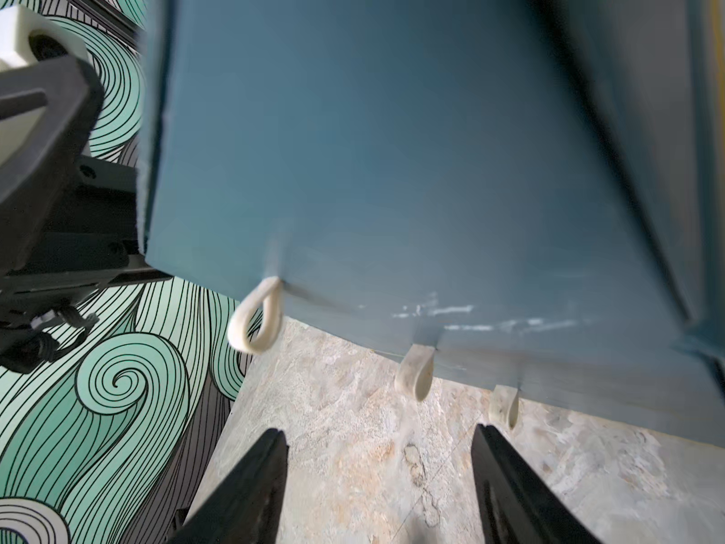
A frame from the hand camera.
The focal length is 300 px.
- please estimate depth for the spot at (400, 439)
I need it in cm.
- 26.4 centimetres
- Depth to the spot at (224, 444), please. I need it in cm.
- 56.0 centimetres
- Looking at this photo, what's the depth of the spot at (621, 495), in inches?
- 5.8 inches
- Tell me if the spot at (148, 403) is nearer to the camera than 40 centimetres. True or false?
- False
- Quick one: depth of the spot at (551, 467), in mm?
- 173 millimetres
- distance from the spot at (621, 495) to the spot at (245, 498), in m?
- 0.179 metres
